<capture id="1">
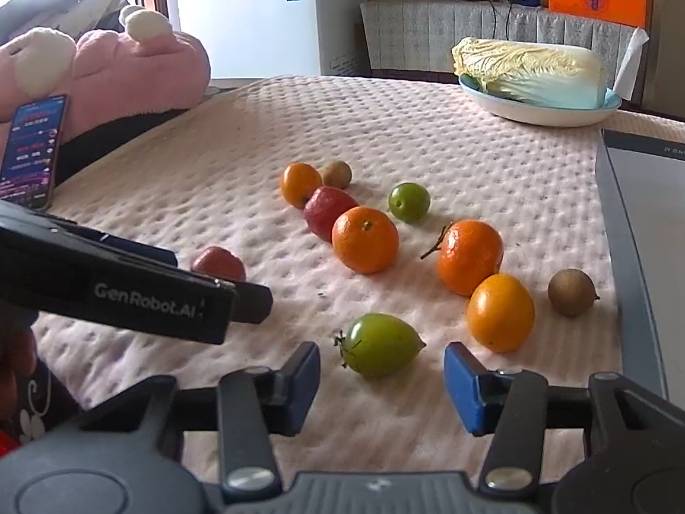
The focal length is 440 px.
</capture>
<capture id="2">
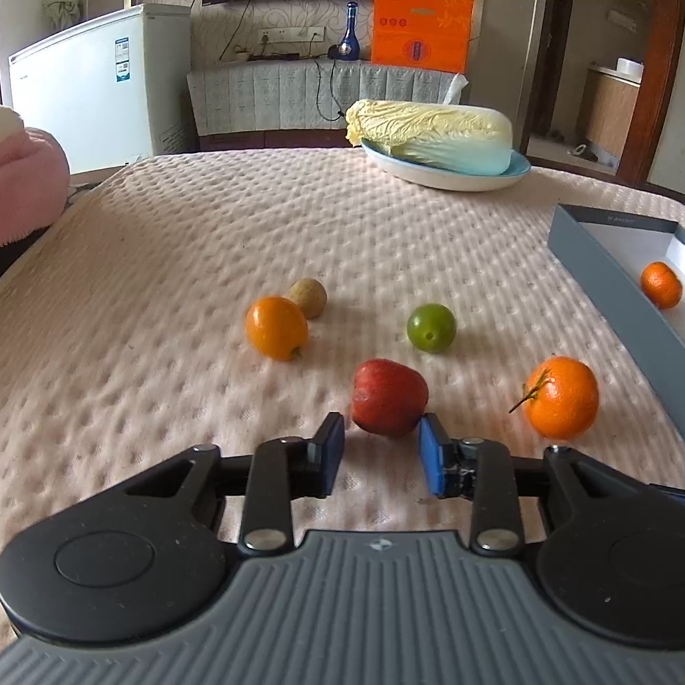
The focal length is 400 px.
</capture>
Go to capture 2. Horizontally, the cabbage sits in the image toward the right.
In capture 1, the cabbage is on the right.
